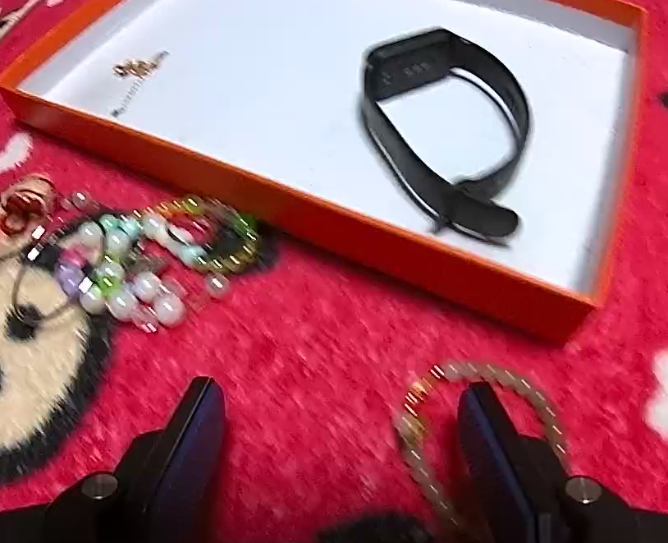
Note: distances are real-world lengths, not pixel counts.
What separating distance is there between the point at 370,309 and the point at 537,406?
61mm

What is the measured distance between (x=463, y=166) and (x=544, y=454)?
12.8 centimetres

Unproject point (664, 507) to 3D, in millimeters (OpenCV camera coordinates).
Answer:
(96, 70, 113)

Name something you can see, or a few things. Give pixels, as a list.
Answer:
- beaded bracelet [411,430]

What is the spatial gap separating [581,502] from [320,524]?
7.7 centimetres

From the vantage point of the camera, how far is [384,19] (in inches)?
9.82

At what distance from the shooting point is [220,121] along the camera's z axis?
0.216 m

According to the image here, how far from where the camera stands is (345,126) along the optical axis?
0.205 meters

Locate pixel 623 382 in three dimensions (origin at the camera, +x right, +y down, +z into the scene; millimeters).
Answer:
(91, 35, 138)

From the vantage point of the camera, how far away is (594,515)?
0.215 feet

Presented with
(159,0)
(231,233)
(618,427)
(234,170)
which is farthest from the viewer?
(159,0)

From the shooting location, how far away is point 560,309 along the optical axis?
130mm

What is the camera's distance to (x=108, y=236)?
17.7 centimetres

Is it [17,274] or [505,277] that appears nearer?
[505,277]

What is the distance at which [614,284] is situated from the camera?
0.157m

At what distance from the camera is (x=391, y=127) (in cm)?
17.5

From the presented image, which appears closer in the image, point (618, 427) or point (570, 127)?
point (618, 427)
